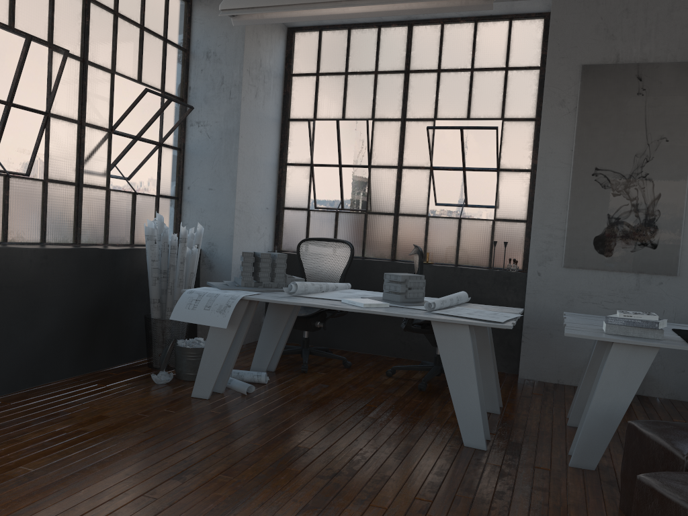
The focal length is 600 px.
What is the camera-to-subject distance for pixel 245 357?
204 inches

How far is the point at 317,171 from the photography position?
6.03m

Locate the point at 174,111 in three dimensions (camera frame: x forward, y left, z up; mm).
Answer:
(4983, 1419, 1367)

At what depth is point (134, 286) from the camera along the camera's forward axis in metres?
4.68

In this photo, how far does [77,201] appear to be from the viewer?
14.4 feet

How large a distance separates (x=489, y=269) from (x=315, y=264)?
156cm

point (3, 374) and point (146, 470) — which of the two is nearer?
point (146, 470)

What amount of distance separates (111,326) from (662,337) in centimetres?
366

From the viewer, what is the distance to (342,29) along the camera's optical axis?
19.2 ft

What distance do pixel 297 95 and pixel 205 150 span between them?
1.21 metres

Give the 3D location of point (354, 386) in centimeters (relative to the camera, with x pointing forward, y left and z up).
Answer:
(443, -8, -83)

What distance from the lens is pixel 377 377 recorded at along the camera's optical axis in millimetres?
4754

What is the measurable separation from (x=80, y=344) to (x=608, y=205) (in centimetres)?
416

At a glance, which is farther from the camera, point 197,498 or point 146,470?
point 146,470

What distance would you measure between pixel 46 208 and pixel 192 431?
203 cm

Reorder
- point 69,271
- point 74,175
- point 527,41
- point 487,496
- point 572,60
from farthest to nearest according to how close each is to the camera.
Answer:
point 527,41, point 572,60, point 74,175, point 69,271, point 487,496

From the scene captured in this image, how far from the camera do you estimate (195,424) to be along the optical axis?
11.0ft

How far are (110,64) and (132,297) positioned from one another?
5.96 feet

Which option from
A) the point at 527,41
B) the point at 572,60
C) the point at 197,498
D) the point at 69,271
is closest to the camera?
the point at 197,498

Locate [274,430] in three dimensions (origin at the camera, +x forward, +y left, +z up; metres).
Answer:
(3.32, 0.39, -0.87)

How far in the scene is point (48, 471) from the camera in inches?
102

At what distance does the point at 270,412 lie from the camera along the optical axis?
366 centimetres

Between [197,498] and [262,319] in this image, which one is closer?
[197,498]
